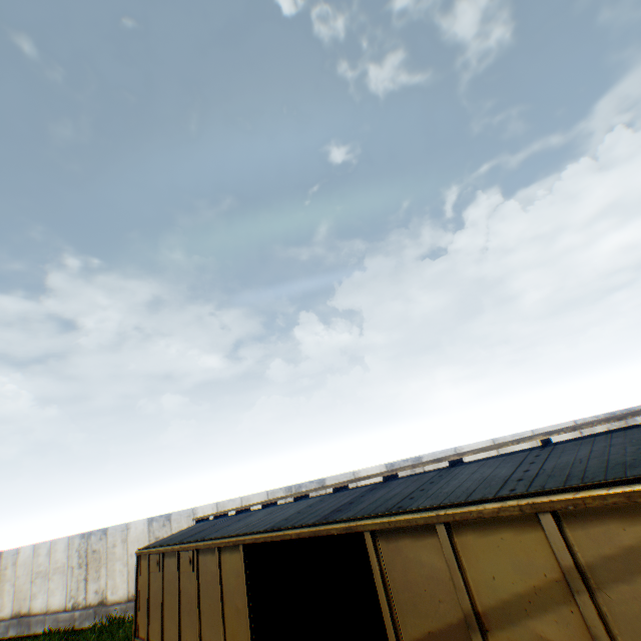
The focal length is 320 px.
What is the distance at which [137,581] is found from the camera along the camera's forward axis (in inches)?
302

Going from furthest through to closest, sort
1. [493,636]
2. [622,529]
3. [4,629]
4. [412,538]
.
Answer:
[4,629], [412,538], [493,636], [622,529]

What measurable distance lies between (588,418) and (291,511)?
9.86 metres

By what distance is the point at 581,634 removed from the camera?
83.1 inches

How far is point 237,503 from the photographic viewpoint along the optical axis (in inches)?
513

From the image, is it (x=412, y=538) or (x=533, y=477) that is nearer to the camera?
(x=533, y=477)

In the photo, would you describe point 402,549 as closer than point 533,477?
No

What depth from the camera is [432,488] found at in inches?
140

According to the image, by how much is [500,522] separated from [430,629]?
3.97ft

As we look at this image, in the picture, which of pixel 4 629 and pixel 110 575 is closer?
pixel 110 575

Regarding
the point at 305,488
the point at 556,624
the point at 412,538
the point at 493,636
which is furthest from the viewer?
the point at 305,488

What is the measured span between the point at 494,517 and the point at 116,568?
18.2 meters

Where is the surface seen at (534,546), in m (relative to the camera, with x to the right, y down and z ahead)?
(1.58, 1.67, 2.36)

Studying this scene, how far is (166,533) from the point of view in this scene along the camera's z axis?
45.2 feet

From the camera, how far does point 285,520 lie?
473 centimetres

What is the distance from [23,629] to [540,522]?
77.9 ft

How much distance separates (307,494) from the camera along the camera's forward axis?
21.3 ft

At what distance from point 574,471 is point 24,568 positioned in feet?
79.3

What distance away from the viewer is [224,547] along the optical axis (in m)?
5.28

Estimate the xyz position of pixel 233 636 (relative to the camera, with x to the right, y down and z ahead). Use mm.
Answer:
(-1279, 4664, 4730)

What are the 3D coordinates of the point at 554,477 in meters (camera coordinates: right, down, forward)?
(1.85, 1.24, 2.54)

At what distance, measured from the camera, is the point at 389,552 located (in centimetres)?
318

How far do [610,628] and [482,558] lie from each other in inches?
30.4
